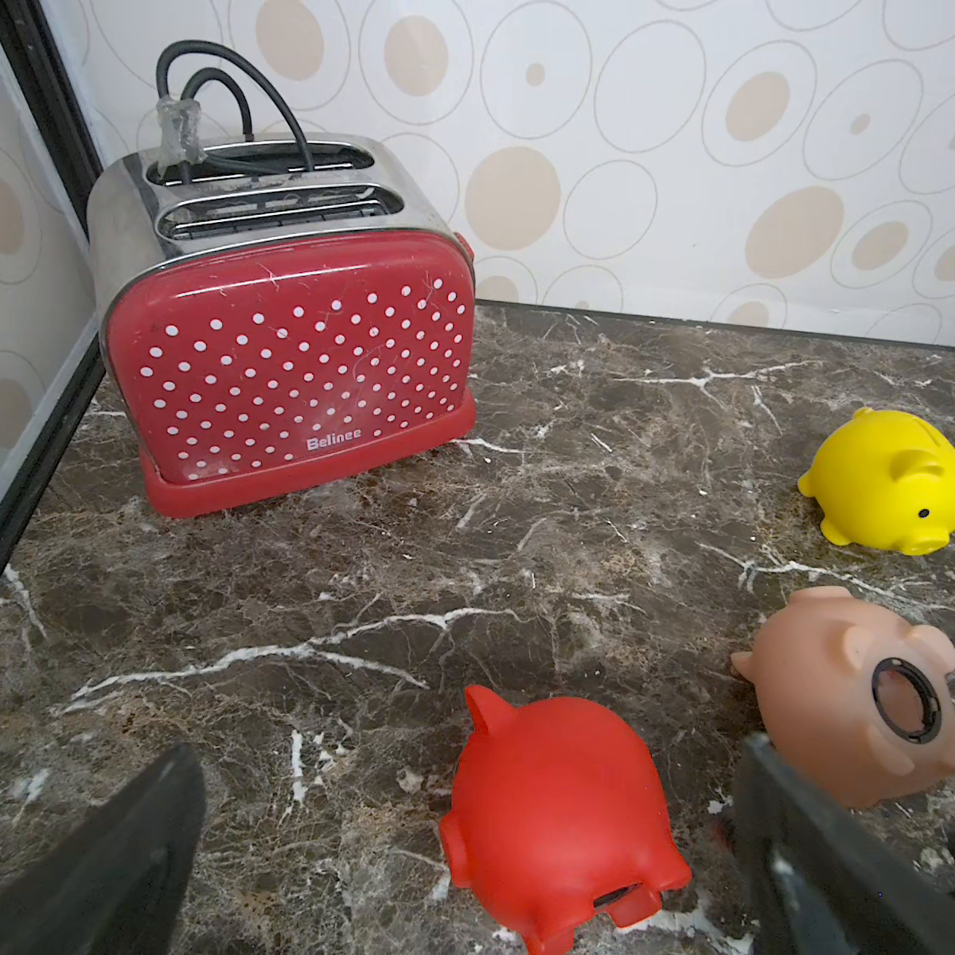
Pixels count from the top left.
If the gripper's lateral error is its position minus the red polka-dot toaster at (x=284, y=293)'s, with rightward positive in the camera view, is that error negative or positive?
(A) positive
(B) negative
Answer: (A) positive
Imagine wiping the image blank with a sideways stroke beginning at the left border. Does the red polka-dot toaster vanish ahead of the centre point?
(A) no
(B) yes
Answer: (B) yes
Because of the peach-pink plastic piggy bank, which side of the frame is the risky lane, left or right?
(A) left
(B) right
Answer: (B) right
